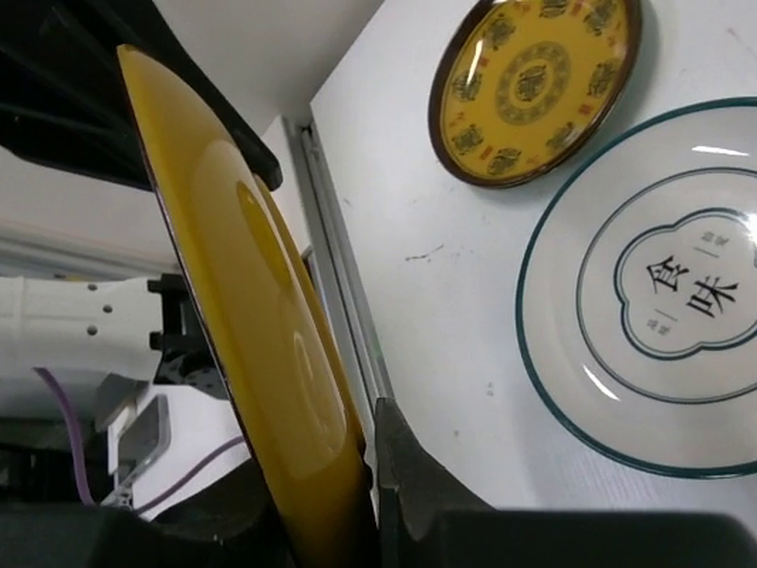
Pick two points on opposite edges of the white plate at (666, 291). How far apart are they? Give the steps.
Real size ~ 17.9 cm
Opposite edges: (666, 114), (666, 473)
Size in the image = 473 - 114 = 359 px
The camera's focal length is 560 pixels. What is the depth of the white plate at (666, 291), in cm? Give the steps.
Depth = focal length * real size / size in the image = 560 * 17.9 / 359 = 27.9 cm
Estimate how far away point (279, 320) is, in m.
0.09
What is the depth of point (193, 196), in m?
0.08
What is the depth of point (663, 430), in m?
0.27
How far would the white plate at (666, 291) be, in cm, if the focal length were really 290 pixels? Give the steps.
Depth = focal length * real size / size in the image = 290 * 17.9 / 359 = 14.5 cm
